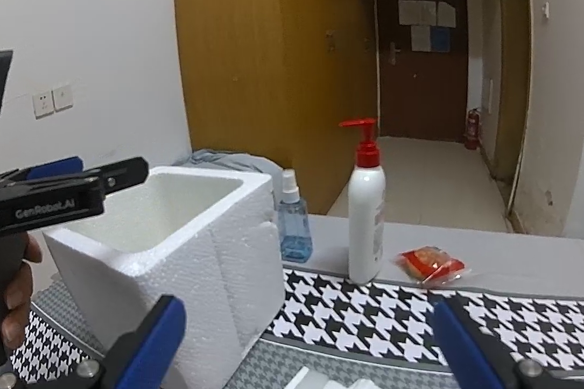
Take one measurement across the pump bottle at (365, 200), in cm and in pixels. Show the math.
Real size ~ 4.3 cm
Endpoints: (348, 201), (385, 199)
Size in pixels = sqrt((385 - 348)**2 + (201 - 199)**2) = 37 px
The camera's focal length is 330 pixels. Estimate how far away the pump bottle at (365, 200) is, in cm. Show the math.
Distance from the camera = focal length * real size / size in pixels = 330 * 4.3 / 37 = 38.4 cm
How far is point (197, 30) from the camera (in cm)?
139.0
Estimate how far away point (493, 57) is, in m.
2.442
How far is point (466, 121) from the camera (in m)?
3.340
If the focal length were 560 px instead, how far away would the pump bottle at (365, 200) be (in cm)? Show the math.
Distance from the camera = focal length * real size / size in pixels = 560 * 4.3 / 37 = 65.1 cm
